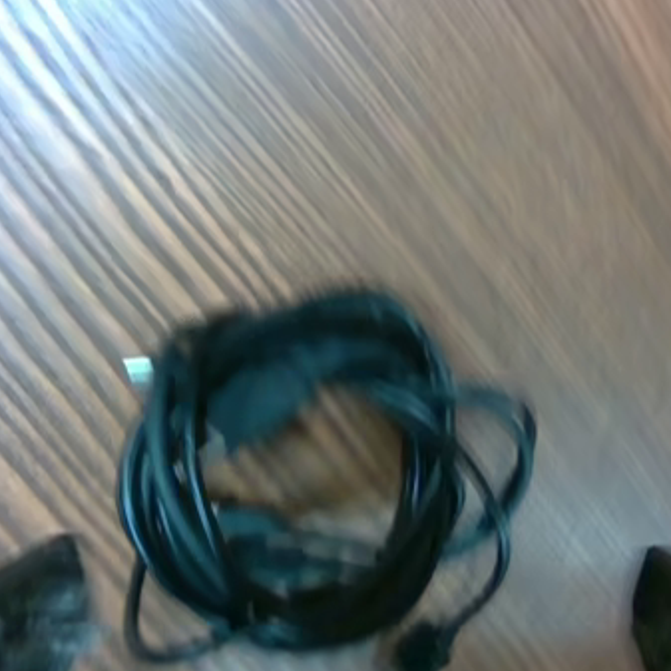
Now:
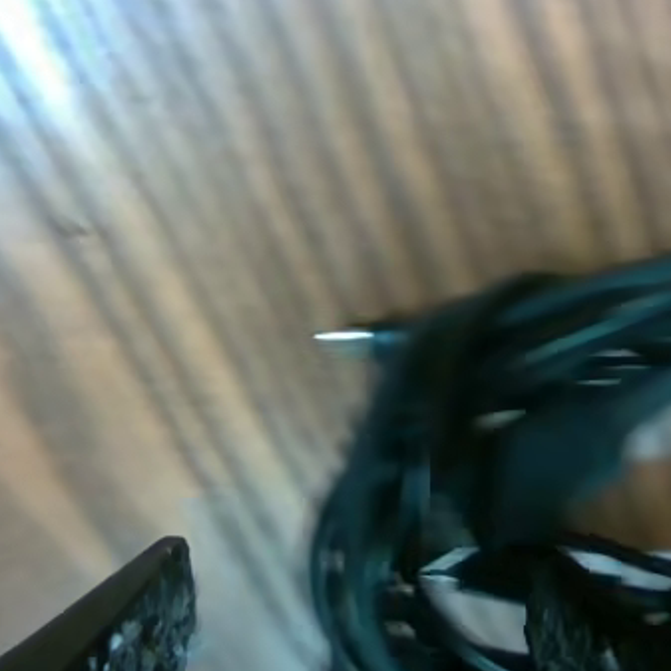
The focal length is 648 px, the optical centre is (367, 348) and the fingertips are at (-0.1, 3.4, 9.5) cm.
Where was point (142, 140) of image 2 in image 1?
out of view
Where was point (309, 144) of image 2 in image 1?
[36, 321]
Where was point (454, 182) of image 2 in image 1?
[130, 320]
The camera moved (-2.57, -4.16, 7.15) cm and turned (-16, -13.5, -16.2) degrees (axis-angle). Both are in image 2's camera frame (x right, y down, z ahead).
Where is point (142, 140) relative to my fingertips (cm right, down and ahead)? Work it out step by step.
Match in image 1: out of view, so can't triangulate
Estimated depth ≈ 10.3 cm
Right of the camera = (x - centre x) × depth / focal length = (142 - 367) × 10.3 / 648 = -3.6 cm
Down from the camera = (y - centre y) × depth / focal length = (140 - 348) × 10.3 / 648 = -3.3 cm
Offset = (right, down, depth) - fingertips = (-3.6, -3.3, 10.3) - (-0.1, 3.4, 9.5) = (-3.5, -6.7, 0.8) cm
Between the fingers? no
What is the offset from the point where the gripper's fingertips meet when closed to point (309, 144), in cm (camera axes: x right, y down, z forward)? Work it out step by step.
Match in image 1: (36, 321)
Lens distortion: small
Corrected for the turn = (36, 321) rotated by (16, 13.5, 16.2) degrees = (239, 74)
Disparity in x = 239 - 309 = -70 px
Pixels from centre = 239 - 367 = -128 px
Depth = (focal length × move right - pixels from centre × move ahead) / disparity = (648 × (-2.57) - (-128) × 7.15) / (-70) = (-1665.36 - (-915.2)) / (-70) = -750.16 / (-70) = 10.7 cm
Right of the camera = (x - centre x) × depth / focal length = (309 - 367) × 10.7 / 648 = -1.0 cm
Down from the camera = (y - centre y) × depth / focal length = (144 - 348) × 10.7 / 648 = -3.4 cm
Offset = (right, down, depth) - fingertips = (-1.0, -3.4, 10.7) - (-0.1, 3.4, 9.5) = (-0.9, -6.8, 1.2) cm
Between the fingers? no
